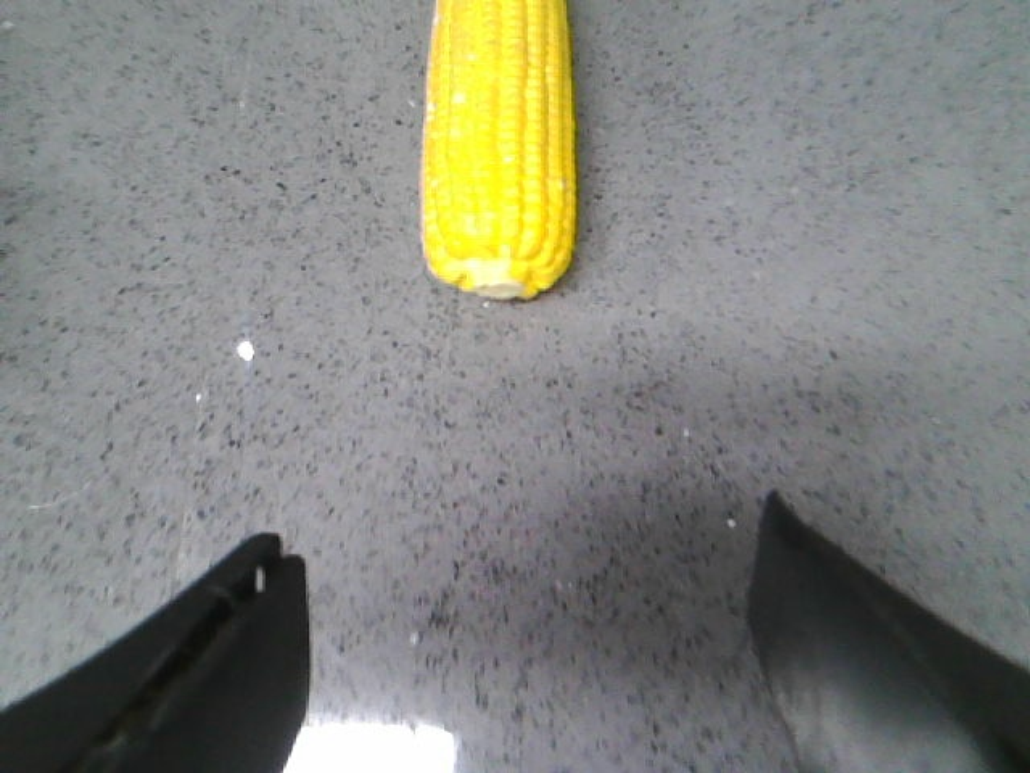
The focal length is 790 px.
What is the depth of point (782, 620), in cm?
10.4
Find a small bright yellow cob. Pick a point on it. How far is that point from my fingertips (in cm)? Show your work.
Where the fingertips would meet: pixel (530, 585), depth: about 11.7 cm
Small bright yellow cob: pixel (499, 144), depth: about 25.1 cm
Forward = object depth - fingertip depth = 25.1 - 11.7 = 13.4 cm
Right of the fingertips: about -0.6 cm
Down from the fingertips: about -10.3 cm
Straight-line distance = sqrt(forward^2 + right^2 + down^2) = sqrt(13.4^2 + (-0.6)^2 + (-10.3)^2) = 16.9 cm
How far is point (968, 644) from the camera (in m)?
0.079
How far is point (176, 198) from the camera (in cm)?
28.8
